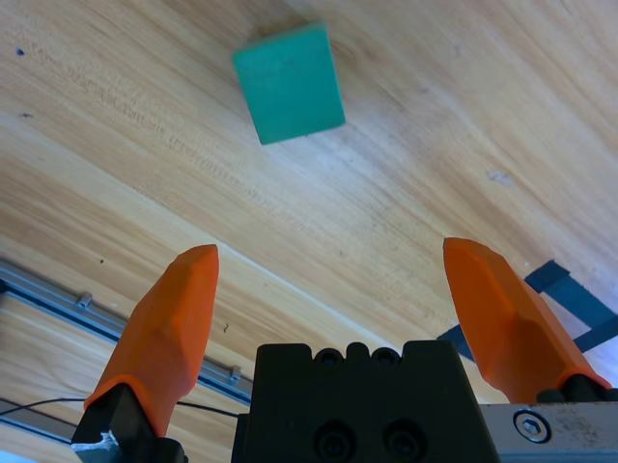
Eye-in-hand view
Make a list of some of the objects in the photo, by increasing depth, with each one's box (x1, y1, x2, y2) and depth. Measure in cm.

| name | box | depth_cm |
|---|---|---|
| green cube | [233, 22, 345, 145] | 15.9 |
| black tape | [524, 260, 616, 329] | 26.3 |
| metal rail | [0, 259, 252, 405] | 28.3 |
| black tape | [574, 315, 618, 353] | 28.9 |
| black tape | [437, 325, 474, 361] | 29.7 |

